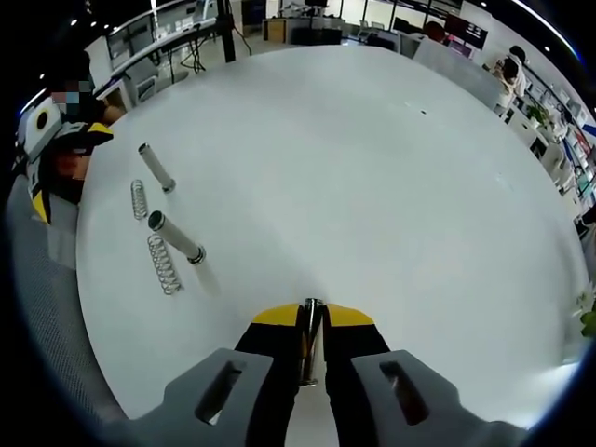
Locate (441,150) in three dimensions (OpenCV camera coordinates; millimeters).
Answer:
(193, -98, 222)

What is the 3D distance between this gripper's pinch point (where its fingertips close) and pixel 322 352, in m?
0.032

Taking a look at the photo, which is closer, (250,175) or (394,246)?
(394,246)

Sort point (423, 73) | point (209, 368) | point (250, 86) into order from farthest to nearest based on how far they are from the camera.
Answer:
point (423, 73), point (250, 86), point (209, 368)

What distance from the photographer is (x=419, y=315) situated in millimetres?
120

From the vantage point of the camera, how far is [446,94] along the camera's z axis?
1.265 feet

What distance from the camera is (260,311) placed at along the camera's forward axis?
12.1cm

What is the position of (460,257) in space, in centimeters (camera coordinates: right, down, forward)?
(14.6, 3.6, 14.4)

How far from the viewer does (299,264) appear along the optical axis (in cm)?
13.9

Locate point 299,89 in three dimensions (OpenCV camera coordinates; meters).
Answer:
(-0.013, -0.216, 0.280)

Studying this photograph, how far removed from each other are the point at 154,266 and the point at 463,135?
1.607ft

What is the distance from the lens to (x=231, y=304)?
0.122m

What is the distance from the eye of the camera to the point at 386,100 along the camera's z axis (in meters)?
0.284

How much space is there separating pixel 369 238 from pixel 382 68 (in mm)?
539

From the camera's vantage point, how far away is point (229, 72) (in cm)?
34.9

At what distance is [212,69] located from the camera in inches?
14.92

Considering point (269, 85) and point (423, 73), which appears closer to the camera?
point (269, 85)

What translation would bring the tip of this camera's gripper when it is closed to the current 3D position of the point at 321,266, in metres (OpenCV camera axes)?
(0.007, -0.028, 0.014)

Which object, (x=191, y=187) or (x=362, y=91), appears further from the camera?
(x=362, y=91)

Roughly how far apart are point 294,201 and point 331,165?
57mm

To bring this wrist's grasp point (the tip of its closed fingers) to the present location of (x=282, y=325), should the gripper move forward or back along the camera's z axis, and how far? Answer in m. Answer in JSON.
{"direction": "back", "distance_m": 0.045}

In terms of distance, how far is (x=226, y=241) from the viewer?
14.5 centimetres

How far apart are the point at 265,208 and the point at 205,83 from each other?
38.5 cm

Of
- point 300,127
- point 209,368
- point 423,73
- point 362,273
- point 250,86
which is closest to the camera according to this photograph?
point 209,368

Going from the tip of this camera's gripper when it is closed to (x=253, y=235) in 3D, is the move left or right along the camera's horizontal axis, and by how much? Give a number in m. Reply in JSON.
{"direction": "left", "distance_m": 0.045}

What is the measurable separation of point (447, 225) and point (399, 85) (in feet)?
1.228

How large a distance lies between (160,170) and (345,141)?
198mm
